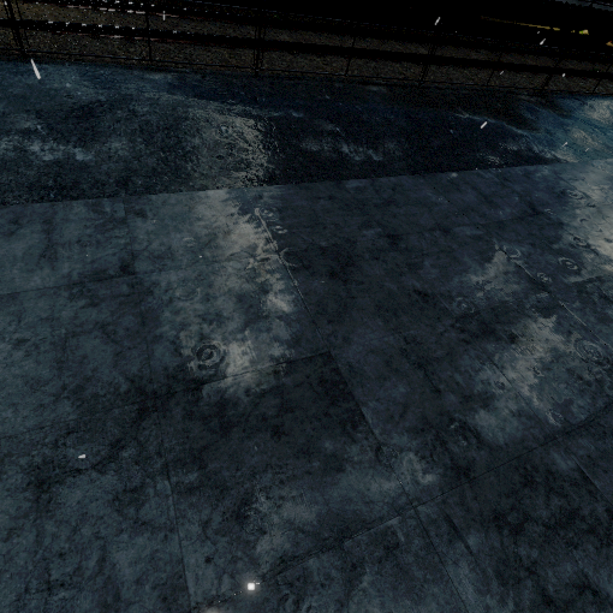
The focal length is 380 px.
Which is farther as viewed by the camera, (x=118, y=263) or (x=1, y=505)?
(x=118, y=263)

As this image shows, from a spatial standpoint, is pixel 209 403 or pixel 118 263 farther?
pixel 118 263

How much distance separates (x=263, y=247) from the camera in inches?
157

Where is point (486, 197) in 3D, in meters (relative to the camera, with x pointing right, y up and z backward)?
(2.62, 1.61, -5.56)

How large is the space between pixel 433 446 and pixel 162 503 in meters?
1.84

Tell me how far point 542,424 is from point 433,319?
120 cm

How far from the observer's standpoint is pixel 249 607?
210cm

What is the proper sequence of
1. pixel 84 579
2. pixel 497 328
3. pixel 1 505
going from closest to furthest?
pixel 84 579, pixel 1 505, pixel 497 328

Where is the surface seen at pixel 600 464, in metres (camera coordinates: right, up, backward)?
(2.21, -1.18, -3.01)

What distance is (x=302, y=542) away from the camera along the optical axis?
2.33m

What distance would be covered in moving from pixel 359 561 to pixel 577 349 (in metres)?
2.94

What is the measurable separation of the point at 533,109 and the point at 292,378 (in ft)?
34.3

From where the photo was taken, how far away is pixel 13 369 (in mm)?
2675

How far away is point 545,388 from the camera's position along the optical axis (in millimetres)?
3402

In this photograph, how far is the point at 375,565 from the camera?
232cm

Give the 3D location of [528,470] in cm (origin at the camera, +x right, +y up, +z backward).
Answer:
(159, -117, -288)

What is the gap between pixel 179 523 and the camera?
2.28 metres

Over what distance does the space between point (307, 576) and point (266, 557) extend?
0.25 meters

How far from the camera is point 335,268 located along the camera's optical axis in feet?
13.0

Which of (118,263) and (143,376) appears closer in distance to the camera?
(143,376)

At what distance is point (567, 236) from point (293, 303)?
4142 mm

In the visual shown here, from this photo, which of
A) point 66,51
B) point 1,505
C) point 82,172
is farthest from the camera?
point 66,51

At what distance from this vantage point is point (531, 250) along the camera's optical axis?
15.8 ft
